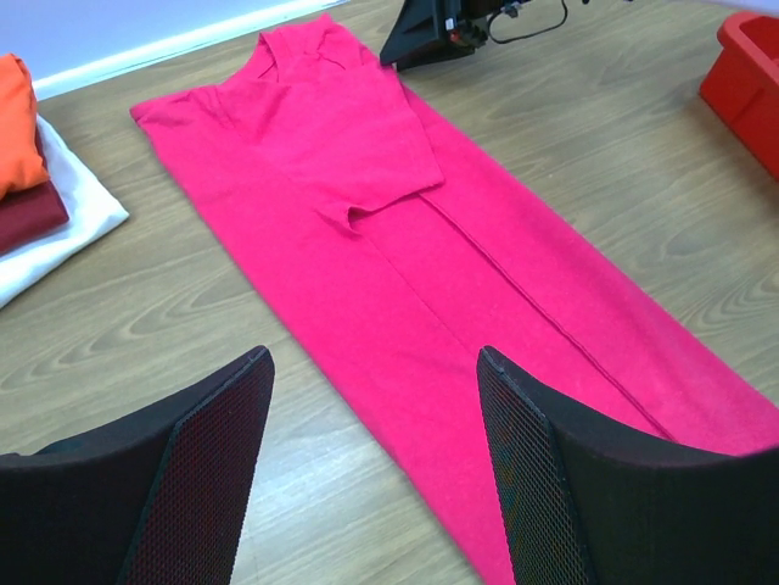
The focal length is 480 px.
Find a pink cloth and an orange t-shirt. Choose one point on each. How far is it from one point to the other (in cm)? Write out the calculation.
Pink cloth: pixel (402, 255), depth: about 43.8 cm
Orange t-shirt: pixel (22, 171), depth: about 38.1 cm
Gap across the image: about 31.5 cm
Depth gap = 43.8 - 38.1 = 5.7 cm
Distance = sqrt(gap across the image^2 + depth gap^2) = sqrt(31.5^2 + 5.7^2) = 32.0 cm
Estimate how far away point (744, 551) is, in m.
0.04
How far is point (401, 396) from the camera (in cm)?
38.8
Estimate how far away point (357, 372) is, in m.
0.40
